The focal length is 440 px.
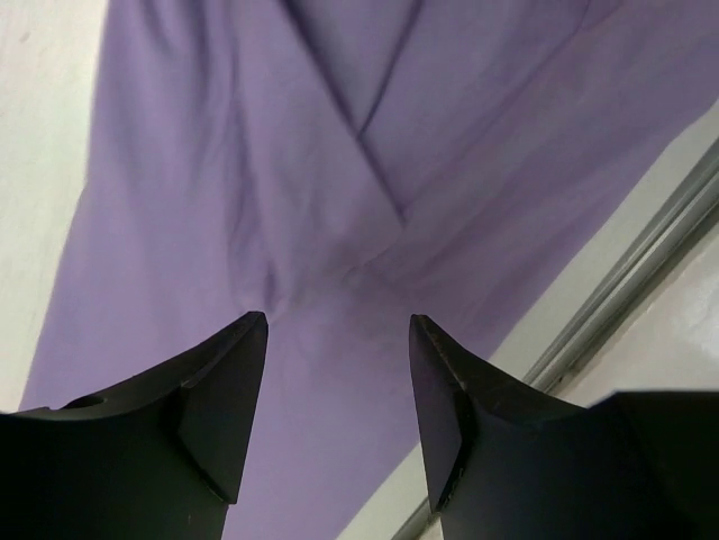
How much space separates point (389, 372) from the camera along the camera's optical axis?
0.250m

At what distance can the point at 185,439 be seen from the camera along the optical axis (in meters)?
0.082

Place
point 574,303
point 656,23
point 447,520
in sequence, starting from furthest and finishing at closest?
point 574,303
point 656,23
point 447,520

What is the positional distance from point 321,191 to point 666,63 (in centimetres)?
15.8

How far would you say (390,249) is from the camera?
220 mm

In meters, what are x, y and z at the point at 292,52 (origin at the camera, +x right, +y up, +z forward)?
(-0.025, 0.093, 0.184)

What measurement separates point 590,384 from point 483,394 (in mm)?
206

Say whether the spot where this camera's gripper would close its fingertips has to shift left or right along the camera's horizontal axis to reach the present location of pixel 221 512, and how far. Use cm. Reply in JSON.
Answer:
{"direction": "left", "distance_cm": 2.6}

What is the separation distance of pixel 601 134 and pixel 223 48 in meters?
0.170

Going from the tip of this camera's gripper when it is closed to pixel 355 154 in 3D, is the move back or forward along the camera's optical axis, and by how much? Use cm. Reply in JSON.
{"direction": "forward", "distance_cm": 5.2}

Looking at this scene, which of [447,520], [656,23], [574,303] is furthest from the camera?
[574,303]

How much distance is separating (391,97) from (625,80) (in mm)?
101

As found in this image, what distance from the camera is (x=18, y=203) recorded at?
21.1cm

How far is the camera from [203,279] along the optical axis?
0.227m

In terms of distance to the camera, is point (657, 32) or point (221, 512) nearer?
point (221, 512)

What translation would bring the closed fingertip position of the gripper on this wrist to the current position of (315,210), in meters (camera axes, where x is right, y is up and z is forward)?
(-0.012, 0.047, 0.063)

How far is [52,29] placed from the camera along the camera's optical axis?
181mm

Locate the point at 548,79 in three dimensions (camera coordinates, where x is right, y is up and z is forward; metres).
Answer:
(0.085, 0.084, 0.188)

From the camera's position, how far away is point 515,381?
8.8 cm

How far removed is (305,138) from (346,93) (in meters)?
0.027

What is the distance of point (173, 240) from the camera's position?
0.717ft

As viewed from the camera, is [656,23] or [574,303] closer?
[656,23]

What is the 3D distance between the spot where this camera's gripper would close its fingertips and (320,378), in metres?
0.112

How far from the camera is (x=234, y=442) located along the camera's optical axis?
0.115m

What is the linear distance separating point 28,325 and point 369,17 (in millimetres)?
235

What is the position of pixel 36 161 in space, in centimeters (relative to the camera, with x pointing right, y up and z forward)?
(-14.6, 5.2, 20.3)

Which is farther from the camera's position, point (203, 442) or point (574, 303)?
point (574, 303)
